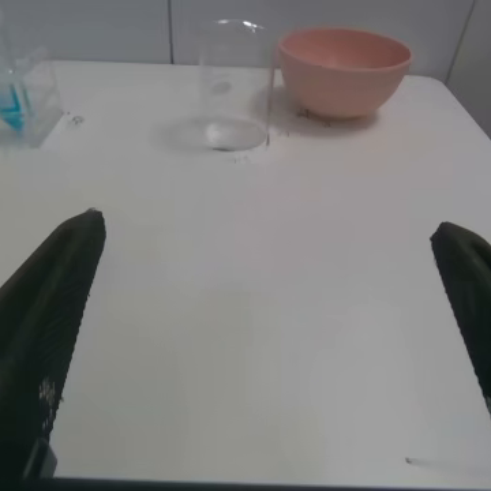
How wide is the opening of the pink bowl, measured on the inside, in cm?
roughly 14.1 cm

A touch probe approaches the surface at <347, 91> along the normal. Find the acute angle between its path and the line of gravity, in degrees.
roughly 70°

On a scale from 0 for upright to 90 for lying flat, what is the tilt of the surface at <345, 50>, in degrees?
roughly 21°

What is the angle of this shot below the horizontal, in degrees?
roughly 41°

